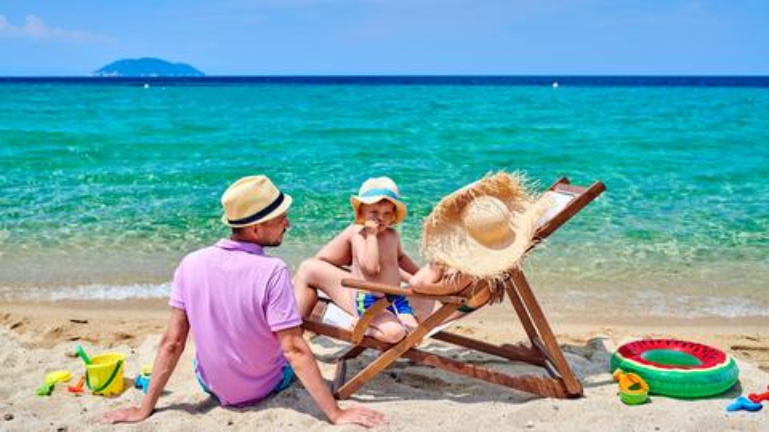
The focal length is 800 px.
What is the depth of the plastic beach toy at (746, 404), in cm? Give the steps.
Edge pixels: (725, 406), (762, 406)
Real size ≈ 17.8 cm
Apparent size = 762 - 725 = 37 px
Depth = focal length × real size / apparent size = 800 × 17.8 / 37 = 384.9 cm
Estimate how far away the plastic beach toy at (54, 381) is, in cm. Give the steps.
Edge pixels: (37, 394), (69, 371)
Real size ≈ 21.5 cm
Apparent size = √((69 - 37)² + (394 - 371)²) = 39 px
Depth = focal length × real size / apparent size = 800 × 21.5 / 39 = 441.0 cm
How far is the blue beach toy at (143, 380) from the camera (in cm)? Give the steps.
Edge pixels: (148, 365), (141, 391)
Real size ≈ 14.5 cm
Apparent size = √((148 - 141)² + (391 - 365)²) = 27 px
Depth = focal length × real size / apparent size = 800 × 14.5 / 27 = 429.6 cm
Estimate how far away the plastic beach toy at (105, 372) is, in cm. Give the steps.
Edge pixels: (104, 352), (105, 396)
Real size ≈ 22.9 cm
Apparent size = √((105 - 104)² + (396 - 352)²) = 44 px
Depth = focal length × real size / apparent size = 800 × 22.9 / 44 = 416.4 cm
